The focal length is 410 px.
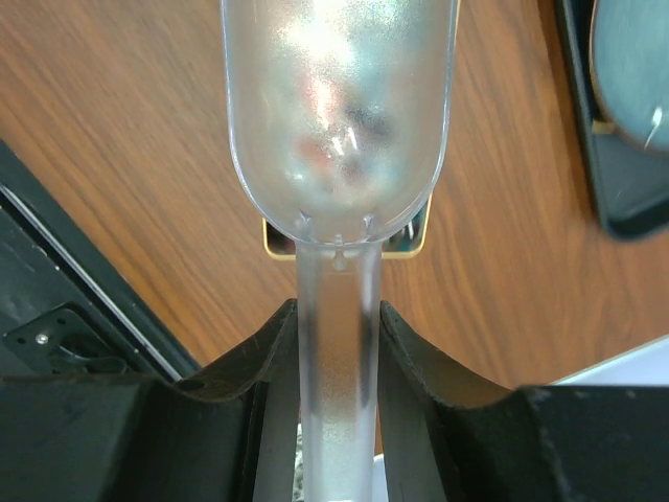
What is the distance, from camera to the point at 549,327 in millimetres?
425

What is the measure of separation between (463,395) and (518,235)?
331 mm

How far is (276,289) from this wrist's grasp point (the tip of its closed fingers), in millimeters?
220

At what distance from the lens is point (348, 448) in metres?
0.128

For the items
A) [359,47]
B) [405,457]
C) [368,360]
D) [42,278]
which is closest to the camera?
[405,457]

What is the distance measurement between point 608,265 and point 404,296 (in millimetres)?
204

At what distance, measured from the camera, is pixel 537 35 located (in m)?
0.290

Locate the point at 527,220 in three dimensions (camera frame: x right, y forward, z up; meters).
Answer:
(0.162, 0.360, 0.033)

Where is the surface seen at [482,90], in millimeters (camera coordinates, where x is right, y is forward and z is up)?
(104, 303, 124)

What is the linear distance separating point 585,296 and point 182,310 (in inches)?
15.31

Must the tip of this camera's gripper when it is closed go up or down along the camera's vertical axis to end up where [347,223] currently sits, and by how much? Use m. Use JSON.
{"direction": "up", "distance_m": 0.027}

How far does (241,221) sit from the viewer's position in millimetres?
328

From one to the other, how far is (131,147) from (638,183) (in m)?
0.414

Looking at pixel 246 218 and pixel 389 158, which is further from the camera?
pixel 246 218

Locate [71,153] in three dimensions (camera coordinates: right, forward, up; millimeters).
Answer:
(-192, 288, 74)

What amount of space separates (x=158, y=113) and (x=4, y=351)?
245mm

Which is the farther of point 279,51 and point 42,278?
point 42,278

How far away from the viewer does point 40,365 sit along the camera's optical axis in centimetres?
35.2

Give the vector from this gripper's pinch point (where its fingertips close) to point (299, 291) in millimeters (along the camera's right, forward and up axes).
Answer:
(-12, -25, 8)

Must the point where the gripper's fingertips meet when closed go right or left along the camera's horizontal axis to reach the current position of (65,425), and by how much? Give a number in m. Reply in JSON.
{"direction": "left", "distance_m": 0.021}

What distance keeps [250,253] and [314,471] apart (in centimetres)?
23.4

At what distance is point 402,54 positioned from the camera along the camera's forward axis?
98 mm

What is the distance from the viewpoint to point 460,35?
11.16 inches

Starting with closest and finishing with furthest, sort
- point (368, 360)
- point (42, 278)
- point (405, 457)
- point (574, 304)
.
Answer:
point (405, 457) → point (368, 360) → point (42, 278) → point (574, 304)

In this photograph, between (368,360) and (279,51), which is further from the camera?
(368,360)

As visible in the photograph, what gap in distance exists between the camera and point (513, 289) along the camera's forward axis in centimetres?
39.5

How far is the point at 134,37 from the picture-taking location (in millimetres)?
260
